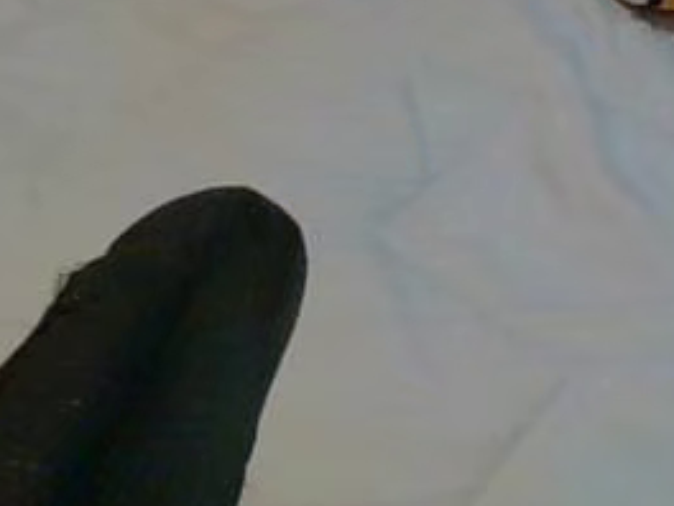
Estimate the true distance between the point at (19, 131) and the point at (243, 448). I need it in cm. It's about 37.9 cm.
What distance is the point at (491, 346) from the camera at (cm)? Somewhere near 33.4 cm.
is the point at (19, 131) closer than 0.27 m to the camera no
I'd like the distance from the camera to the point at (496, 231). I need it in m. Approximately 0.366 m.
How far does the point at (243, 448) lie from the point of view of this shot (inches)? Looks like 3.6 in.
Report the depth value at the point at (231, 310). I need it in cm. Close to 8.7 cm.
